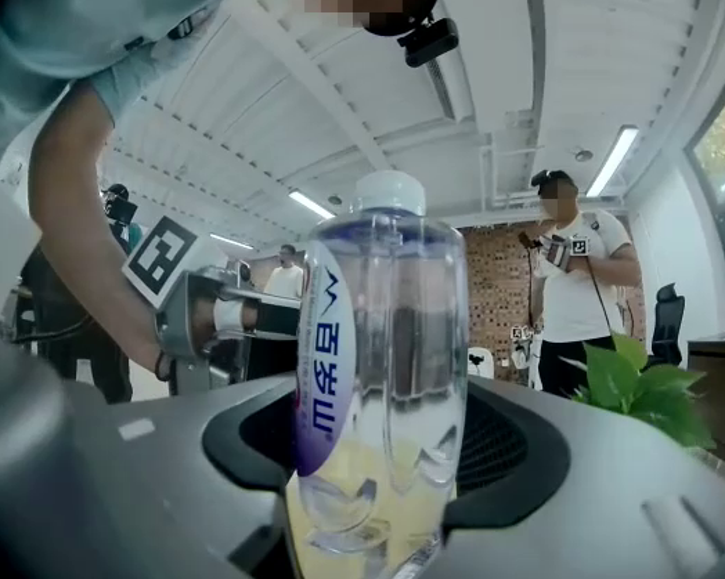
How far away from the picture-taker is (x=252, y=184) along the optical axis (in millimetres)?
3156

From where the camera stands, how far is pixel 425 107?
157.5 cm

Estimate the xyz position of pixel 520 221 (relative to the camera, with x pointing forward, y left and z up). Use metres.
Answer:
(2.633, -2.462, 1.049)

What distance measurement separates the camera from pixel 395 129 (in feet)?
6.31

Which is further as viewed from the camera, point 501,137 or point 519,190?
point 519,190

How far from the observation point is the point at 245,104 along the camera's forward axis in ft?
5.30

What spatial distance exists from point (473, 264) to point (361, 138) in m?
2.38

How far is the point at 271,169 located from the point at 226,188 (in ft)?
4.09

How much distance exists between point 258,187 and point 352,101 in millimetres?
2362

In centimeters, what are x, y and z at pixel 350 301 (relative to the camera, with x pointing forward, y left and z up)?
(7.0, 0.4, -0.4)

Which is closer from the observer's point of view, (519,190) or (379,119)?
(379,119)

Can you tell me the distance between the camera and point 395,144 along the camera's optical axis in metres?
2.15

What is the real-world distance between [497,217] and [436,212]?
1.14 metres

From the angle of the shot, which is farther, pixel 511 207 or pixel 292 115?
pixel 511 207

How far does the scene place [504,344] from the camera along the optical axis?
2575 millimetres

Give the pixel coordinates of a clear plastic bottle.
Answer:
(377, 398)

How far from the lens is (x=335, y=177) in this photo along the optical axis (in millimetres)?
2905

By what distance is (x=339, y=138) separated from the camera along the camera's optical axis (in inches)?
84.22
